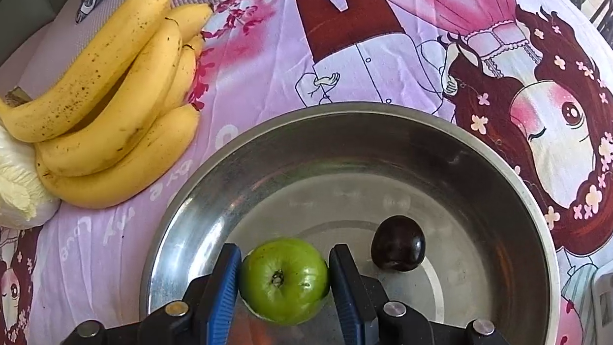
If the dark plum at (398, 242) drifted to the right in the image and the green apple at (285, 281) didn't move, would the two get closer horizontally?

no

Would a block dropped immediately to the image-left of the dark plum at (398, 242) crowd the space between the dark plum at (398, 242) and the green apple at (285, 281)?

yes

